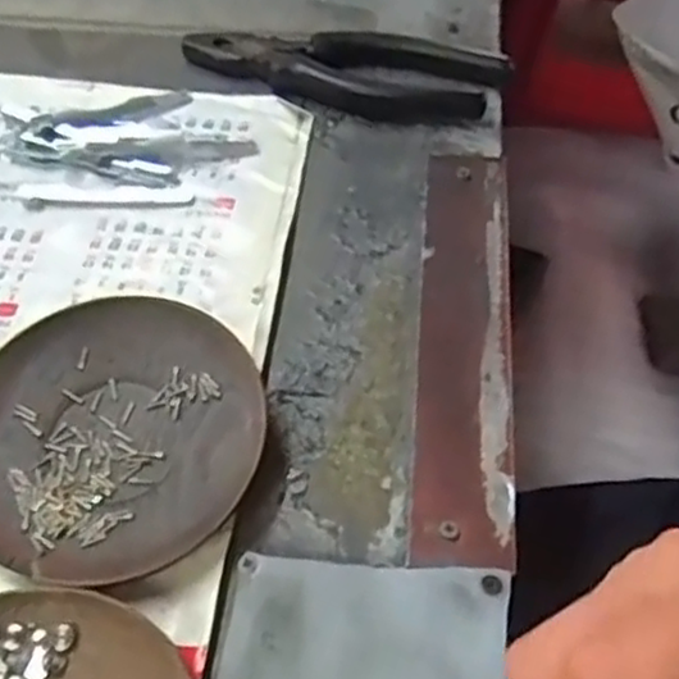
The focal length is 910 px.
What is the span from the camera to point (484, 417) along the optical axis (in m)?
0.358

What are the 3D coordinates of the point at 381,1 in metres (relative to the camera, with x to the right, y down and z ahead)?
(0.024, -0.193, 0.515)

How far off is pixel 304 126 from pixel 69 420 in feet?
0.629

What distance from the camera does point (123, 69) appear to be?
19.04 inches

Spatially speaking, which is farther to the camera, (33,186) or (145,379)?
(33,186)

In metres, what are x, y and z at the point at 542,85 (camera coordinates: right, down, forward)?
(0.268, -0.337, 1.195)

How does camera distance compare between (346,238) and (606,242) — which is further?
(606,242)

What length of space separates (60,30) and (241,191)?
166 millimetres

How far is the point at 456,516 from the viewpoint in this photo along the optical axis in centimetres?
33.2

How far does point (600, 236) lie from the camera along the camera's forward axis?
1127 millimetres

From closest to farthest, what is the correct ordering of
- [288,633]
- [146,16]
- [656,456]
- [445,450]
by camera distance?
1. [288,633]
2. [445,450]
3. [146,16]
4. [656,456]

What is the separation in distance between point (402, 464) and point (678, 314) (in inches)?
33.60

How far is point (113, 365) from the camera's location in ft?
1.196

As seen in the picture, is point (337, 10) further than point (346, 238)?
Yes

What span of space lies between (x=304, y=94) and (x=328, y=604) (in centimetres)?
26.2

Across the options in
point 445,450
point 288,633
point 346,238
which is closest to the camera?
point 288,633

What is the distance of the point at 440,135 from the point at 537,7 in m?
0.781

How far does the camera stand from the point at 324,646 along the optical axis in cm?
30.1

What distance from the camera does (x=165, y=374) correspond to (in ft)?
1.185

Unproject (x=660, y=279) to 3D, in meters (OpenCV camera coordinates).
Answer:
(0.396, -0.074, 1.125)

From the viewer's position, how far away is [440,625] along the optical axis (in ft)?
1.000

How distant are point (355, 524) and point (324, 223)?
0.481 feet

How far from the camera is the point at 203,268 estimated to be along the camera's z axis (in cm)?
40.1
